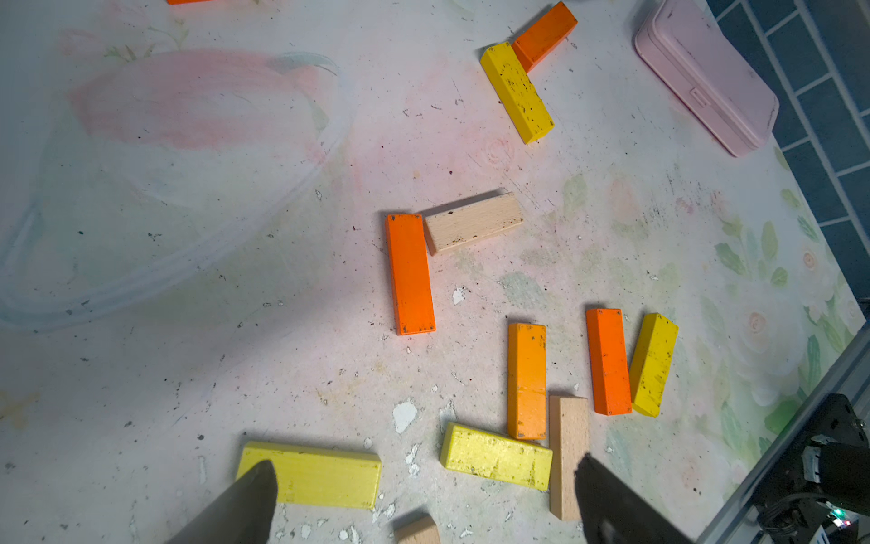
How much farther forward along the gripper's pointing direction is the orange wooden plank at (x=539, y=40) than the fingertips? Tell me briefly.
Approximately 309 mm.
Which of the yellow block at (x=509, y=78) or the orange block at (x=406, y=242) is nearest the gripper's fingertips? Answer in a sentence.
Go with the orange block.
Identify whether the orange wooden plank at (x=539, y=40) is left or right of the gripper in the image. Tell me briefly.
Going by the photo, right.
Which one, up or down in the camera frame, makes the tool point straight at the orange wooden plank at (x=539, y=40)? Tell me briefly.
In the picture, up.
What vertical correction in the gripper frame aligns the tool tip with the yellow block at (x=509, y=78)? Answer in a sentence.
Go 123 mm up.
